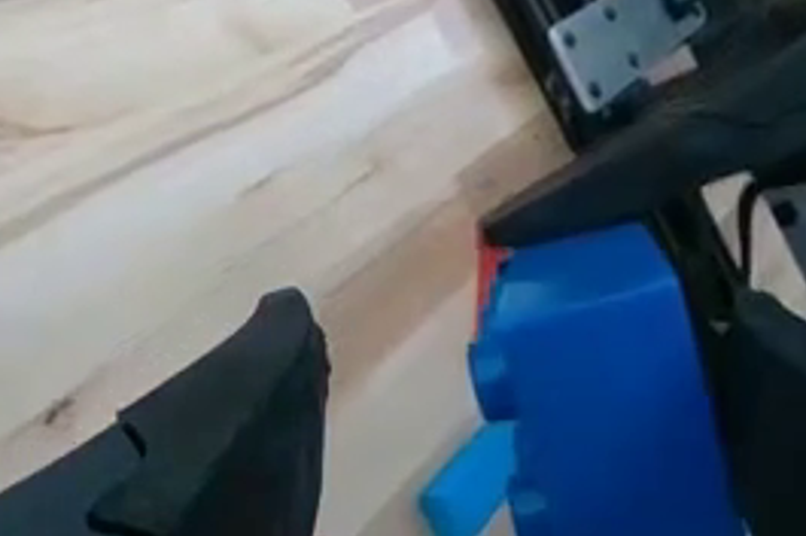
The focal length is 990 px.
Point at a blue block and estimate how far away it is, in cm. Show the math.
Location: (582, 351)
Endpoints: (519, 440), (705, 391)
Size in pixels = √((705 - 519)² + (440 - 391)²) = 192 px
True size ≈ 2.0 cm
Distance = focal length × true size / size in pixels = 990 × 2.0 / 192 = 10.3 cm
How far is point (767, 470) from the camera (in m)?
0.091
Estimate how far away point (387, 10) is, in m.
0.473
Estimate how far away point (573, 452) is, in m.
0.102
